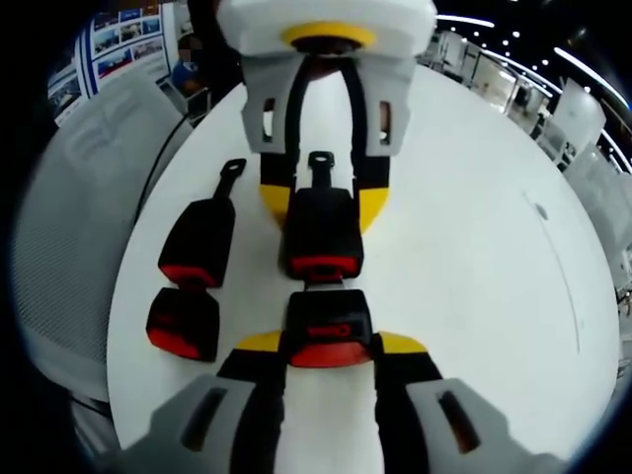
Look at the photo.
**How far away does the surface at [492, 196] sit from the point where this was shot?
1. 37.6 cm 2. 21.2 cm**
2.

**Tell me the distance between the camera and the surface at [444, 245].
1. 24.1 cm 2. 34.9 cm 3. 11.5 cm 4. 16.7 cm**
4.

**Distance of the surface at [452, 368] from the lens?
1. 6.9 cm 2. 4.4 cm 3. 17.3 cm 4. 10.9 cm**
4.

**Say the depth of the surface at [390, 121].
1. 5.0 cm 2. 9.9 cm**
2.

**Work out how far the surface at [180, 268] is from the camera's viewpoint.
1. 11.7 cm 2. 17.4 cm 3. 26.0 cm**
1.

**Can you see whether the surface at [318, 65] or the surface at [330, 153] is farther from the camera?
1. the surface at [318, 65] 2. the surface at [330, 153]**
2.

